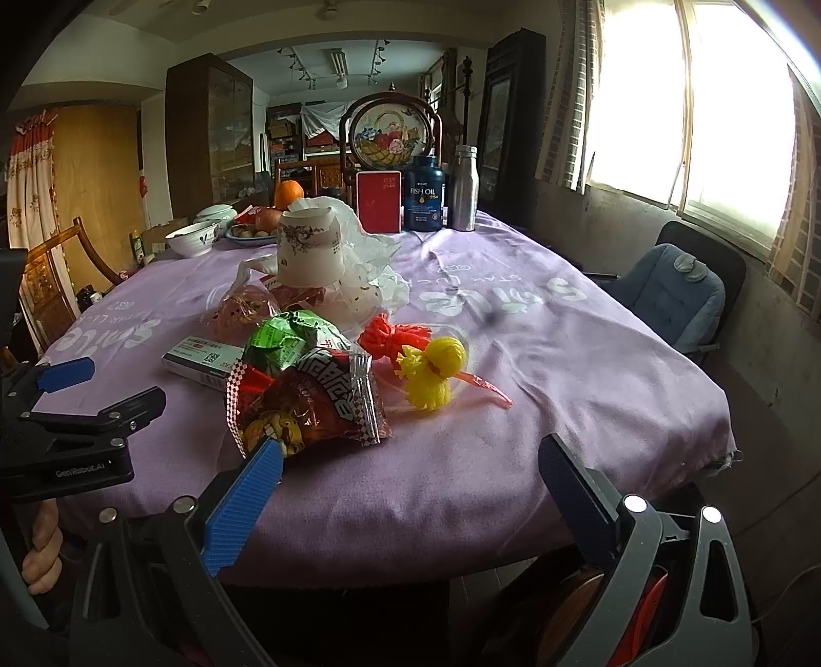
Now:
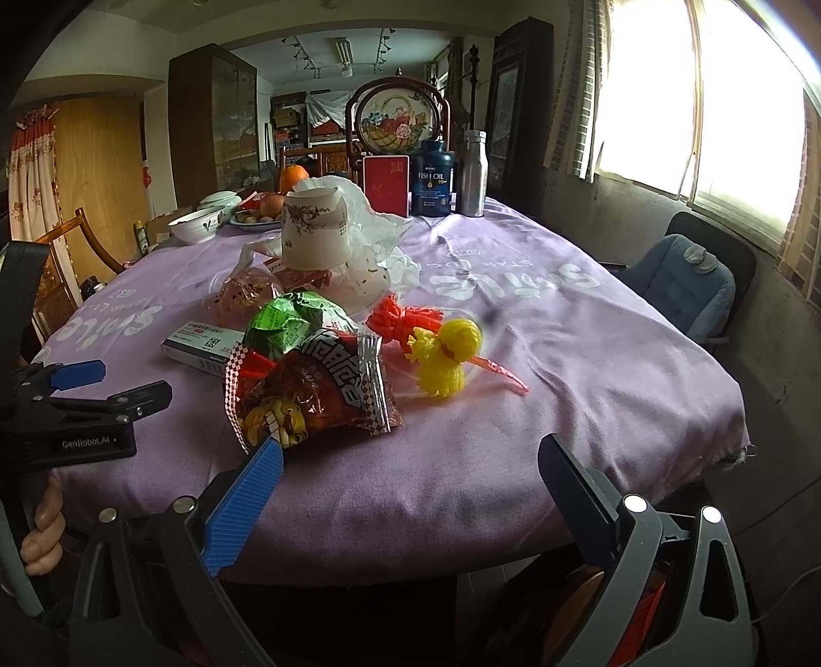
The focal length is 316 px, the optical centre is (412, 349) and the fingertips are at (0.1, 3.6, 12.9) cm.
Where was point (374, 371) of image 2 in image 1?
[364, 387]
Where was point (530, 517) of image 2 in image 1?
[512, 523]
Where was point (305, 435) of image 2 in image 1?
[302, 446]
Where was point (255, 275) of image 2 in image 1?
[252, 292]
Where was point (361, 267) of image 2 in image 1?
[354, 285]
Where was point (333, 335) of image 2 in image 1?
[327, 353]
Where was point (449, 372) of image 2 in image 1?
[435, 388]
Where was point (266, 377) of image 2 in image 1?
[264, 392]
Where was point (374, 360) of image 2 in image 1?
[365, 378]
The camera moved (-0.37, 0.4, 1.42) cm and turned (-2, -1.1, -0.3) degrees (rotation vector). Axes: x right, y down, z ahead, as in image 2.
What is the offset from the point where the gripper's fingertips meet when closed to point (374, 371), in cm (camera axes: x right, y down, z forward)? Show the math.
Match in image 1: (364, 387)
Lens distortion: small
With the camera's turn undone = (364, 387) rotated by (2, 1.1, 0.3) degrees = (370, 376)
Disparity in y = 376 - 371 = 5 px, too small to triangulate
Depth by eye ≈ 16.5 cm
Right of the camera = (x - centre x) * depth / focal length = (374 - 412) * 16.5 / 316 = -2.0 cm
Down from the camera = (y - centre y) * depth / focal length = (371 - 349) * 16.5 / 316 = 1.1 cm
From the fingertips = (right, down, depth) - fingertips = (-2.0, 1.1, 16.5) - (0.1, 3.6, 12.9) = (-2.1, -2.5, 3.6) cm
Would the fingertips close on that exact spot? no
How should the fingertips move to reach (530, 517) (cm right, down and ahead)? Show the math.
Match in image 1: (512, 523)
Lens distortion: too large to triangulate
Depth by eye ≈ 14.6 cm
Right of the camera ≈ 6.4 cm
Down from the camera ≈ 9.2 cm
From the fingertips = (right, down, depth) - fingertips = (6.4, 9.2, 14.6) - (0.1, 3.6, 12.9) = (6.3, 5.6, 1.7) cm
Would the fingertips close on that exact spot? no
